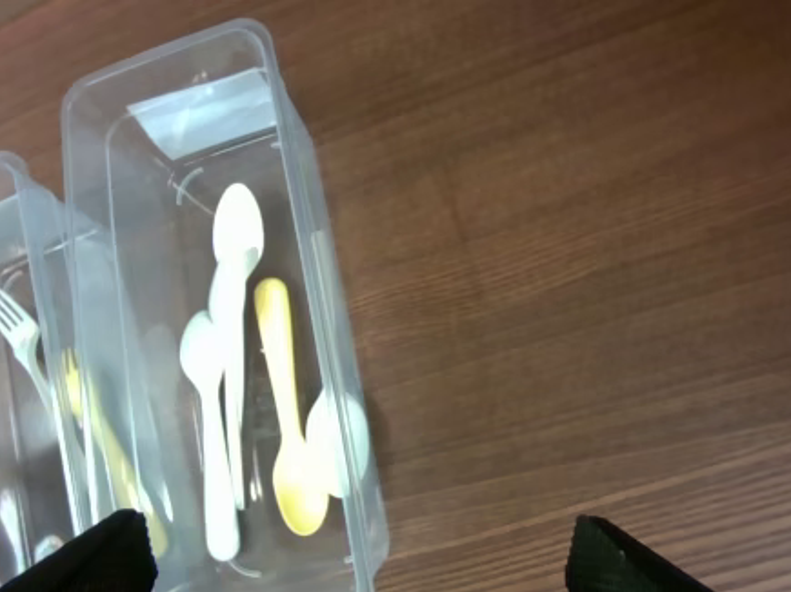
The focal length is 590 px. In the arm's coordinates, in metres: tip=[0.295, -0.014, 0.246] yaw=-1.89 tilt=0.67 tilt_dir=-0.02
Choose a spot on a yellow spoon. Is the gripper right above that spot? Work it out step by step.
Yellow spoon: pixel (300, 496)
Spot straight below the gripper: (458, 474)
Error right in the image ≈ -0.091 m
Error up in the image ≈ -0.014 m
Image right, in the arm's axes = (cos(yaw), sin(yaw)) = (cos(-1.89), sin(-1.89)) = (-0.314, -0.949)
Image up, in the arm's axes = (-sin(yaw), cos(yaw)) = (0.949, -0.314)
Move = error right × image right + error up × image up = -0.091 × (-0.314, -0.949) + (-0.014) × (0.949, -0.314) = (0.015, 0.091) m
Goal = tip + move = (0.295, -0.014) + (0.015, 0.091) = (0.310, 0.077) m
Distance to move = √(0.015² + 0.091²) = 0.092 m
Lined up (within 0.02 m)? 0.092 ≥ 0.02, so no
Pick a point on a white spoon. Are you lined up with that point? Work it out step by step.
White spoon: pixel (200, 353)
Spot straight below the gripper: (458, 474)
Error right in the image ≈ -0.166 m
Error up in the image ≈ 0.074 m
Image right, in the arm's axes = (cos(yaw), sin(yaw)) = (cos(-1.89), sin(-1.89)) = (-0.314, -0.949)
Image up, in the arm's axes = (-sin(yaw), cos(yaw)) = (0.949, -0.314)
Move = error right × image right + error up × image up = -0.166 × (-0.314, -0.949) + 0.074 × (0.949, -0.314) = (0.122, 0.134) m
Goal = tip + move = (0.295, -0.014) + (0.122, 0.134) = (0.417, 0.120) m
Distance to move = √(0.122² + 0.134²) = 0.181 m
Lined up (within 0.02 m)? 0.181 ≥ 0.02, so no
